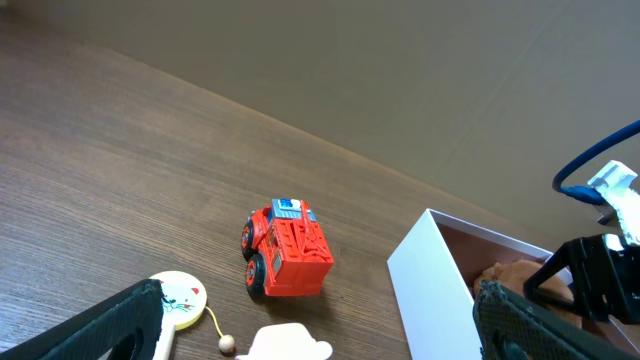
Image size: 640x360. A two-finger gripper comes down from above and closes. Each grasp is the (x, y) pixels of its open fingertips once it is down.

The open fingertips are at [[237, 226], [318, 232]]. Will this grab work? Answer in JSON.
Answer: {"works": true}

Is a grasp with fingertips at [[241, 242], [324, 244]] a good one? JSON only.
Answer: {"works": true}

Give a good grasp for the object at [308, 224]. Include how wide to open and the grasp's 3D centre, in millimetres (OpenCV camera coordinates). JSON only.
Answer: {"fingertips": [[245, 278], [337, 268]], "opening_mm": 90, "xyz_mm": [-22, 78, 276]}

